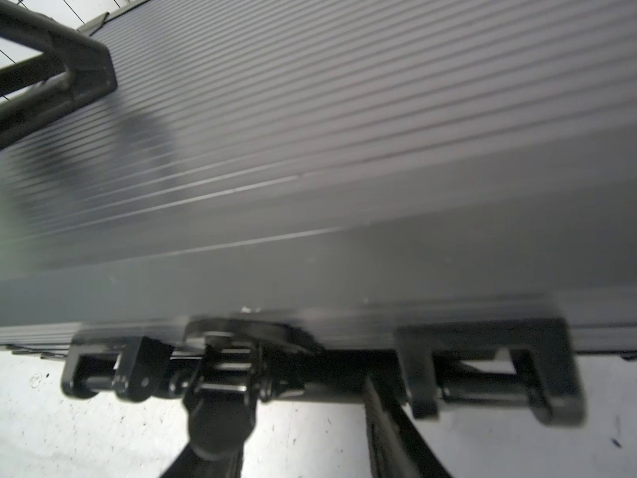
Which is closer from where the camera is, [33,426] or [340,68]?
[340,68]

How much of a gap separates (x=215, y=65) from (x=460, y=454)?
0.164 m

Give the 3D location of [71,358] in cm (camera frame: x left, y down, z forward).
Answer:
(8.8, 4.0, 9.1)

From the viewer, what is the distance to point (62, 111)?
9.6 cm

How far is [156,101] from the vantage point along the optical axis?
0.093 meters

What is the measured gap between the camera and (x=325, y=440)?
0.398 feet

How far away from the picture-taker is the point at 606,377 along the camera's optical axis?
106 mm

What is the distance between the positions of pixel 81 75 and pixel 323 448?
168mm

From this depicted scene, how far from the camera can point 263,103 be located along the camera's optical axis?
73 millimetres

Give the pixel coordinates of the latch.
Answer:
[223, 373]

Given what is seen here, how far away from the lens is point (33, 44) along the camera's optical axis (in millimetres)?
81

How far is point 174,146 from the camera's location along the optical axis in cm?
7.6

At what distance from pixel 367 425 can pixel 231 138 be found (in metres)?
0.097

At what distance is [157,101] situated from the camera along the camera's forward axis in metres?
0.092

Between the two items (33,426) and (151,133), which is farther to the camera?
(33,426)

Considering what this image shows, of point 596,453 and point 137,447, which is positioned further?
point 137,447

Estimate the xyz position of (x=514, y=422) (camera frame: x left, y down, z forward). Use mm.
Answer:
(-76, 66, 107)

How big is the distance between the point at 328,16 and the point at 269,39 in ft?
0.067
